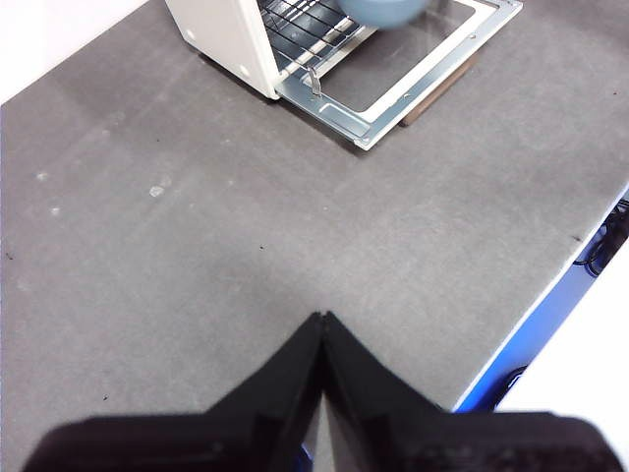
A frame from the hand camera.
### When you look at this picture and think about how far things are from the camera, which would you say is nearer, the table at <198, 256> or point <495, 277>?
point <495, 277>

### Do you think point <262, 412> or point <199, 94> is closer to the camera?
point <262, 412>

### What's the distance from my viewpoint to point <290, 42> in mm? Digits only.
623

